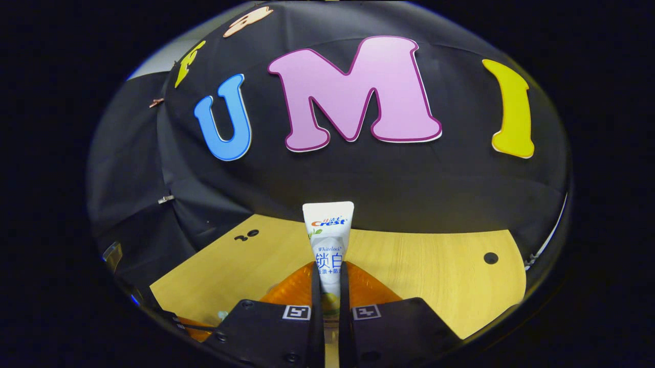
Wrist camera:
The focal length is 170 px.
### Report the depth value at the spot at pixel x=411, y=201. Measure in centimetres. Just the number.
37.8

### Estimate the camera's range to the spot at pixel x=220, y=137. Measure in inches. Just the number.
18.1

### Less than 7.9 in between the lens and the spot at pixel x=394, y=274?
No.

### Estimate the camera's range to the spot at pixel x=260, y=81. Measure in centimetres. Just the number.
31.4

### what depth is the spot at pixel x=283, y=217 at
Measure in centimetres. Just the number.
65.8

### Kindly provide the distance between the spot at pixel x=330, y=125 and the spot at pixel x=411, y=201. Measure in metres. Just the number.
0.283

